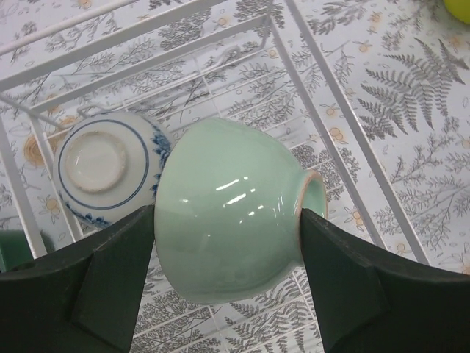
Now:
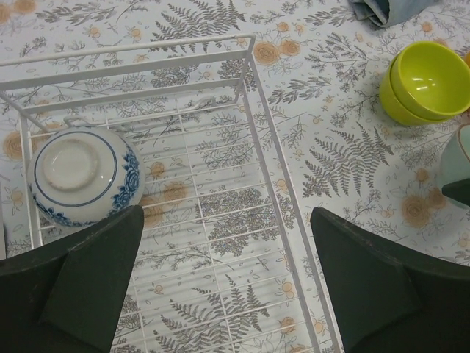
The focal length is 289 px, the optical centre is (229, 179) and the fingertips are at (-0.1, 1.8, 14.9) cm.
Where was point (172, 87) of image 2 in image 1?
[185, 46]
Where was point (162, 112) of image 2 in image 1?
[181, 78]
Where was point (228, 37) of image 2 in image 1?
out of view
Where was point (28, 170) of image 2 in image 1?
[53, 176]
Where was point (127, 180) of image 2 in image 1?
[163, 166]
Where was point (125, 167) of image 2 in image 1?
[157, 151]
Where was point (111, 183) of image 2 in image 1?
[146, 173]
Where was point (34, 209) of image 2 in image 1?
[71, 216]
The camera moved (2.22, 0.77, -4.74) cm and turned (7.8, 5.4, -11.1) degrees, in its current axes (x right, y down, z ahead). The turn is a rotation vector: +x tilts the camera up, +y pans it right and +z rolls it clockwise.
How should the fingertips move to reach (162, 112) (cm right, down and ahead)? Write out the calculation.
Match in image 1: (181, 78)
Lens distortion: small
Corrected for the turn = (181, 78) rotated by (-7.8, -5.4, 11.1) degrees = (171, 109)
Parallax in x = 171 - 162 = 9 px, too small to triangulate
Depth ≈ 35.5 cm
Right of the camera = (x - centre x) × depth / focal length = (162 - 229) × 35.5 / 289 = -8.2 cm
Down from the camera = (y - centre y) × depth / focal length = (112 - 179) × 35.5 / 289 = -8.2 cm
Offset = (right, down, depth) - fingertips = (-8.2, -8.2, 35.5) - (-0.1, 1.8, 14.9) = (-8.1, -10.0, 20.6) cm
Would the fingertips close on that exact spot? no
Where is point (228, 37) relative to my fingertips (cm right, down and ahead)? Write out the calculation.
Match in image 1: out of view, so can't triangulate
Depth ≈ 26.8 cm
Right of the camera = (x - centre x) × depth / focal length = (228 - 229) × 26.8 / 289 = -0.1 cm
Down from the camera = (y - centre y) × depth / focal length = (37 - 179) × 26.8 / 289 = -13.2 cm
Offset = (right, down, depth) - fingertips = (-0.1, -13.2, 26.8) - (-0.1, 1.8, 14.9) = (0.0, -15.0, 11.9) cm
Would the fingertips close on that exact spot? no
